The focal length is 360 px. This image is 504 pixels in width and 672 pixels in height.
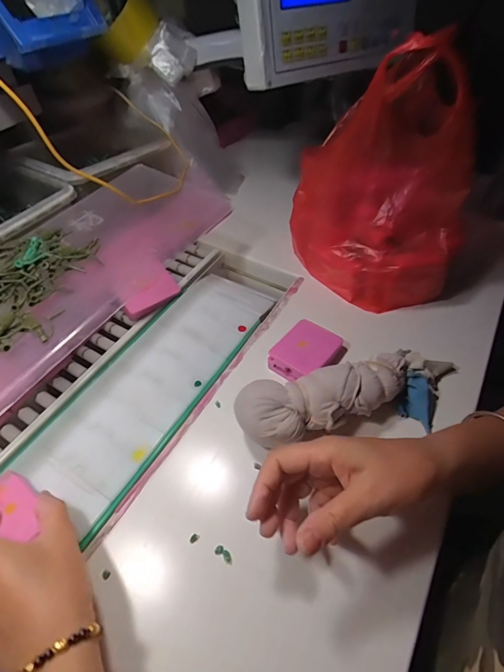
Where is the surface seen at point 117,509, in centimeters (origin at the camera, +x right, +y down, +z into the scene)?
(-12.5, 16.1, 33.8)

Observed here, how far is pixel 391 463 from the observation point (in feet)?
0.818

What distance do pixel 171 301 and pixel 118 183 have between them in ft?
0.644

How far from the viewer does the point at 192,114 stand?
2.003 ft

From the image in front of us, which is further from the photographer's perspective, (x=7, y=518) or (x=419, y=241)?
(x=419, y=241)

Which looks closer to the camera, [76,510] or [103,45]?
[76,510]

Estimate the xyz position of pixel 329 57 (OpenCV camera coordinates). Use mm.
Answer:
(104, -371, 486)

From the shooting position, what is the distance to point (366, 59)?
526 mm

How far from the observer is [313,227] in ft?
1.599

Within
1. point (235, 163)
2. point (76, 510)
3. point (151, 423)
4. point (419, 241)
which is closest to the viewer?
point (76, 510)

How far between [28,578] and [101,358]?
0.251 meters

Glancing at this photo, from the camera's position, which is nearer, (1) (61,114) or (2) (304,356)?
(2) (304,356)

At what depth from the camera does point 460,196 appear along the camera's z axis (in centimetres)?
39.9

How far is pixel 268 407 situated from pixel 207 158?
503 millimetres

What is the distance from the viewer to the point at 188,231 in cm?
55.6

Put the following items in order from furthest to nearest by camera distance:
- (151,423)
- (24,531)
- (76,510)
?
(151,423), (76,510), (24,531)

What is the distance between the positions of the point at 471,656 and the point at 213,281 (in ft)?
1.521

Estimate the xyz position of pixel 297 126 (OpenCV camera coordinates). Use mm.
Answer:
(109, -500, 869)

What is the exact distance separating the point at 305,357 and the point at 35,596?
30.4cm

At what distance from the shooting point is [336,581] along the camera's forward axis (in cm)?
29.8

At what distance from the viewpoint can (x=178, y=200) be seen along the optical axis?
1.749ft

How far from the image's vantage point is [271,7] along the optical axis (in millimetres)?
416

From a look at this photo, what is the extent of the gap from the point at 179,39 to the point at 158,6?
15.2 centimetres
